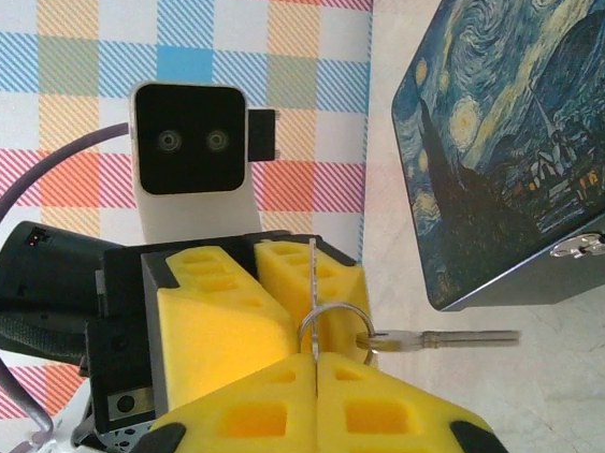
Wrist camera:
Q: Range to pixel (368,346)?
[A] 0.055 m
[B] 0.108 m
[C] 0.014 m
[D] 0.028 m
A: [B] 0.108 m
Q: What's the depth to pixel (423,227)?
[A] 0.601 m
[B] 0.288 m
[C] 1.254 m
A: [B] 0.288 m
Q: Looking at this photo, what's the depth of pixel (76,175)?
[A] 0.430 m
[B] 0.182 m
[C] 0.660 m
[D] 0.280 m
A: [C] 0.660 m
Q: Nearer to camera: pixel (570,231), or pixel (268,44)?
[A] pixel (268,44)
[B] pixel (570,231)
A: [B] pixel (570,231)
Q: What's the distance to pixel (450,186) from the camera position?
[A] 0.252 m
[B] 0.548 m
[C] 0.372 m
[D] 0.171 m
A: [A] 0.252 m
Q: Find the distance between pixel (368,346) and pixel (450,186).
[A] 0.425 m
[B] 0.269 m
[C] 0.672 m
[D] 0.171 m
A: [D] 0.171 m
